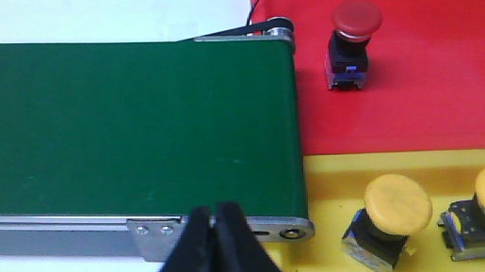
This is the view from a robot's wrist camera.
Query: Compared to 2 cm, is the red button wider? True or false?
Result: True
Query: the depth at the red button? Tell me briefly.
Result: The camera is 35.8 cm from the red button.
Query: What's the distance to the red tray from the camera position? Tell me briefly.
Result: 40.3 cm.
